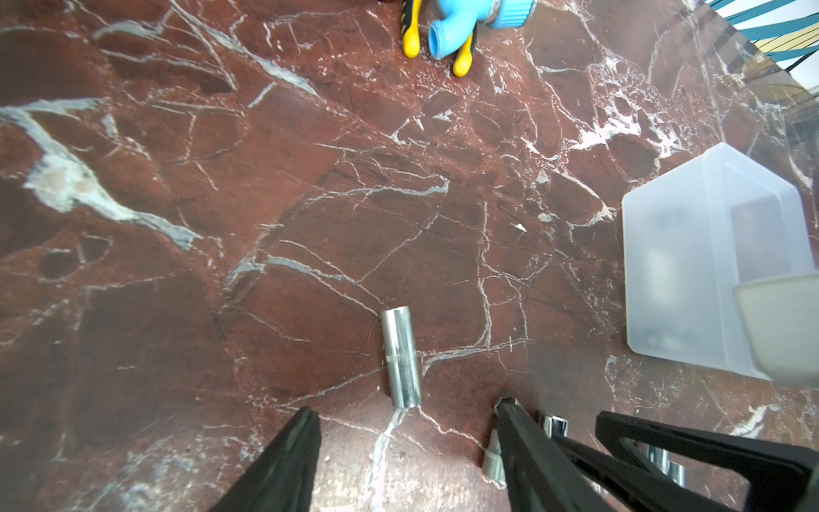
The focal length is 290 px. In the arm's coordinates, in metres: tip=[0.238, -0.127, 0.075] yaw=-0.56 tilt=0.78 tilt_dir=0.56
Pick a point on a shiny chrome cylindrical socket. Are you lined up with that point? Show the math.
Shiny chrome cylindrical socket: pixel (396, 322)
Where the gripper would land, going straight down: (360, 381)
Offset right in the image ~ 0.015 m
Offset up in the image ~ 0.029 m
Image right, in the arm's axes = (cos(yaw), sin(yaw)) = (cos(-0.56), sin(-0.56)) = (0.847, -0.531)
Image up, in the arm's axes = (-sin(yaw), cos(yaw)) = (0.531, 0.847)
Move = offset right * image right + offset up * image up = 0.015 * (0.847, -0.531) + 0.029 * (0.531, 0.847) = (0.028, 0.017) m
Goal = tip + move = (0.238, -0.127) + (0.028, 0.017) = (0.266, -0.110) m
Distance to move = sqrt(0.028**2 + 0.017**2) = 0.033 m
Lined up (within 0.02 m)? 0.033 >= 0.02, so no
